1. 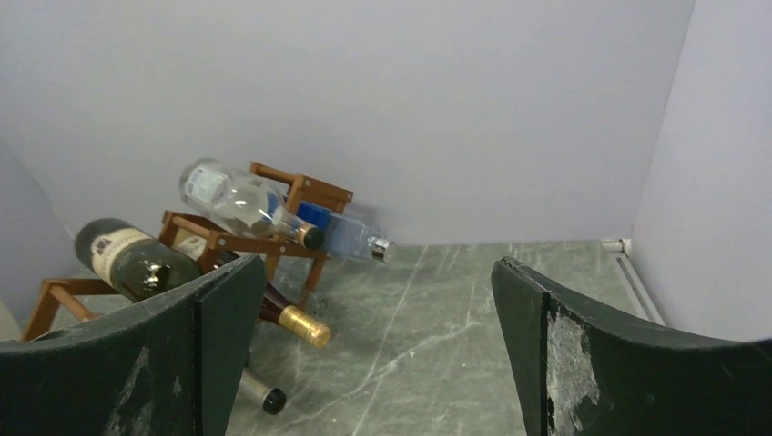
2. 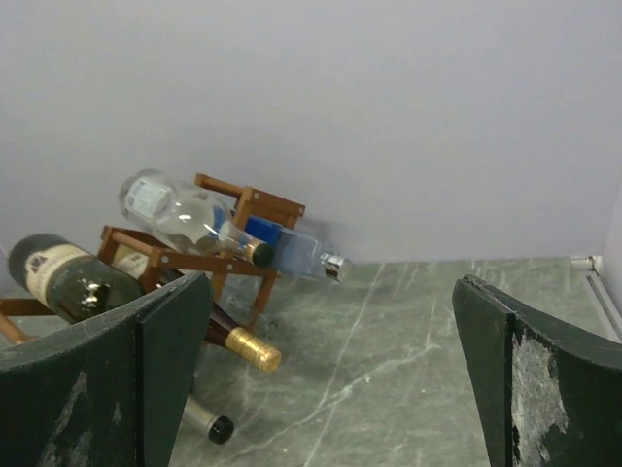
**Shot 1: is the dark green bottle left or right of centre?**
Left

